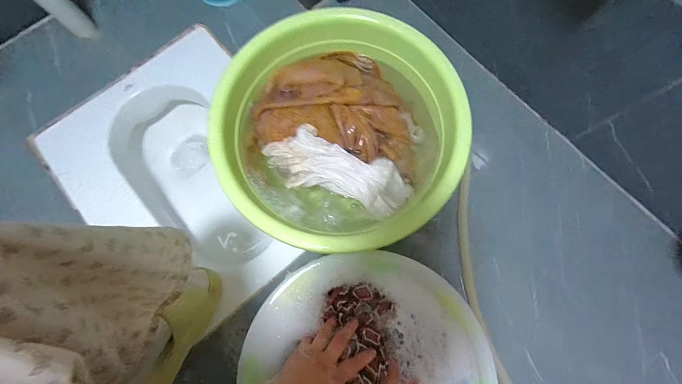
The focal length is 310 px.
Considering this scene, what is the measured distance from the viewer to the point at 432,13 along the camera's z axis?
70.5 centimetres

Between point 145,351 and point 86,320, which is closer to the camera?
point 86,320

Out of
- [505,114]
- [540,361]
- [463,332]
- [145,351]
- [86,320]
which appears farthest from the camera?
[505,114]

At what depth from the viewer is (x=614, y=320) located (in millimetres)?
569

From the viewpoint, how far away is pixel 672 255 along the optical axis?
59.3 cm

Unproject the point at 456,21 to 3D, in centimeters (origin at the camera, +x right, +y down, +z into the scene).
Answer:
(25.0, -36.9, 67.7)

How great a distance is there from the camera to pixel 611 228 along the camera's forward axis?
0.596 metres

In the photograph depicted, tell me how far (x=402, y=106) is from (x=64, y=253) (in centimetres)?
50.4

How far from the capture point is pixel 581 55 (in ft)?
1.768

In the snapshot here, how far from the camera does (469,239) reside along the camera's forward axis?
1.972 feet

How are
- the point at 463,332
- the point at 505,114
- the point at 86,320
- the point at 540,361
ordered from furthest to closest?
the point at 505,114 → the point at 540,361 → the point at 463,332 → the point at 86,320

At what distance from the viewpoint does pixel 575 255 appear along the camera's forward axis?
1.950ft

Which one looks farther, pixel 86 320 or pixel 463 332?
pixel 463 332

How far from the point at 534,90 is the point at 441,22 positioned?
25.0 cm

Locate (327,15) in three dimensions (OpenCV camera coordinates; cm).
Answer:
(-2.1, -28.8, 51.0)

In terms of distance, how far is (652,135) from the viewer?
1.656 feet

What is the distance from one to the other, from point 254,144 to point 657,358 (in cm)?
80.1

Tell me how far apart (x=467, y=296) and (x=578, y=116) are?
40.6cm

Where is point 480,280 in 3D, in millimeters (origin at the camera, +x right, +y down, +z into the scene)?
(263, 167, 591)

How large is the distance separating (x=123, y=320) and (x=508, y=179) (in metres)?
0.678

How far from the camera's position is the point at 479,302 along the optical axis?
22.60 inches

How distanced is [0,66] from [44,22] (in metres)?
0.129
